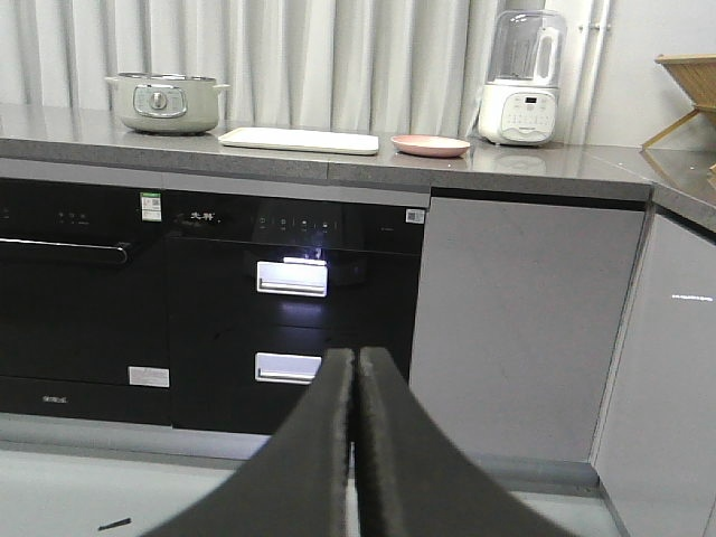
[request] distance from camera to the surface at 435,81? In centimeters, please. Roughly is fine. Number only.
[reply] 174
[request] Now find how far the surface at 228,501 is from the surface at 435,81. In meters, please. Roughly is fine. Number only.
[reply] 1.78
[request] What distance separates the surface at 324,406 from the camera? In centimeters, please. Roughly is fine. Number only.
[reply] 9
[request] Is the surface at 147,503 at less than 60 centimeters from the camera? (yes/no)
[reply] No
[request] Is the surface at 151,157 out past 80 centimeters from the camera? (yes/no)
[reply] Yes
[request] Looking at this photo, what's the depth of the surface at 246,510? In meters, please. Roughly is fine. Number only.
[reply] 0.06
